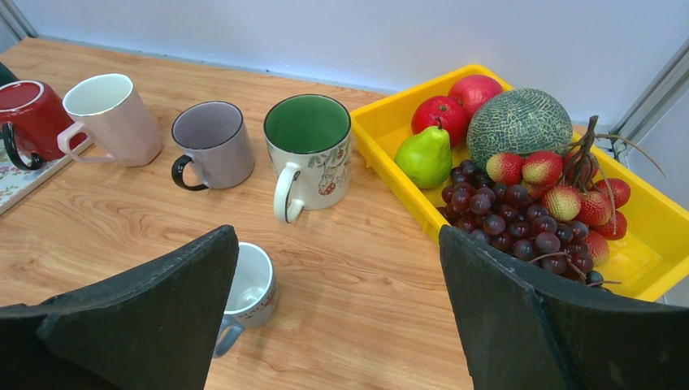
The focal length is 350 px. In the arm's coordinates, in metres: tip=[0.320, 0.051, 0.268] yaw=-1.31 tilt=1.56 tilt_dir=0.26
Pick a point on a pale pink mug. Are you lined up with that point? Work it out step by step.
Pale pink mug: pixel (118, 126)
Going straight down, the gripper lands at: (336, 370)
Gap right in the image ≈ -0.279 m
Gap up in the image ≈ 0.262 m
Image right, in the arm's axes = (cos(yaw), sin(yaw)) = (cos(-1.31), sin(-1.31)) = (0.258, -0.966)
Image up, in the arm's axes = (-sin(yaw), cos(yaw)) = (0.966, 0.258)
Move = gap right * image right + gap up * image up = -0.279 * (0.258, -0.966) + 0.262 * (0.966, 0.258) = (0.181, 0.337) m
New position = tip + move = (0.320, 0.051) + (0.181, 0.337) = (0.501, 0.388) m
Length of the move = sqrt(0.181^2 + 0.337^2) = 0.383 m
Lined up (within 0.02 m)? 0.383 >= 0.02, so no
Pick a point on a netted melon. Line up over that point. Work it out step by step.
Netted melon: pixel (520, 123)
Going straight down, the gripper lands at: (336, 370)
Gap right in the image ≈ 0.208 m
Gap up in the image ≈ 0.228 m
Image right, in the arm's axes = (cos(yaw), sin(yaw)) = (cos(-1.31), sin(-1.31)) = (0.258, -0.966)
Image up, in the arm's axes = (-sin(yaw), cos(yaw)) = (0.966, 0.258)
Move = gap right * image right + gap up * image up = 0.208 * (0.258, -0.966) + 0.228 * (0.966, 0.258) = (0.274, -0.142) m
New position = tip + move = (0.320, 0.051) + (0.274, -0.142) = (0.594, -0.091) m
Length of the move = sqrt(0.274^2 + (-0.142)^2) = 0.309 m
Lined up before the move (within 0.02 m)? 0.309 >= 0.02, so no
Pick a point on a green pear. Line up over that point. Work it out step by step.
Green pear: pixel (424, 153)
Going straight down, the gripper lands at: (336, 370)
Gap right in the image ≈ 0.107 m
Gap up in the image ≈ 0.225 m
Image right, in the arm's axes = (cos(yaw), sin(yaw)) = (cos(-1.31), sin(-1.31)) = (0.258, -0.966)
Image up, in the arm's axes = (-sin(yaw), cos(yaw)) = (0.966, 0.258)
Move = gap right * image right + gap up * image up = 0.107 * (0.258, -0.966) + 0.225 * (0.966, 0.258) = (0.245, -0.045) m
New position = tip + move = (0.320, 0.051) + (0.245, -0.045) = (0.565, 0.006) m
Length of the move = sqrt(0.245^2 + (-0.045)^2) = 0.249 m
Lined up before the move (within 0.02 m)? 0.249 >= 0.02, so no
